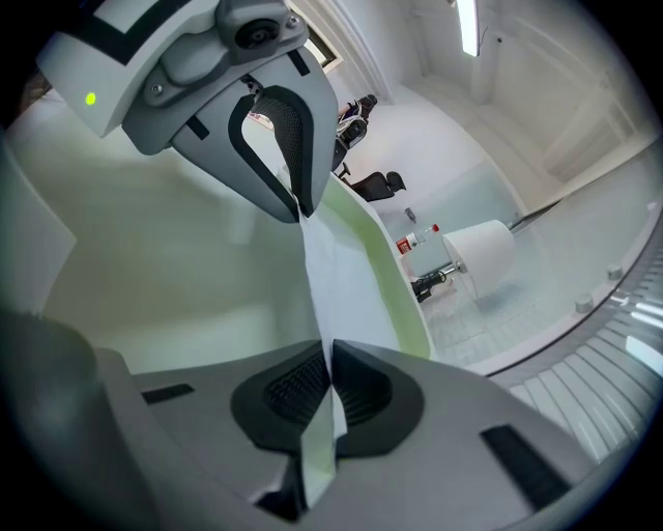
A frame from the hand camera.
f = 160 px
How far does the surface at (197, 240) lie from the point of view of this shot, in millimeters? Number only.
94
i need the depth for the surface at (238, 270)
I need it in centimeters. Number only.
11
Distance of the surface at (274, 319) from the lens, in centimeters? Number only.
11
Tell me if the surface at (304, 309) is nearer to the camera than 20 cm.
Yep
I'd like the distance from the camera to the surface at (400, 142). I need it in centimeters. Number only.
156
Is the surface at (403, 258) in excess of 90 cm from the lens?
Nope
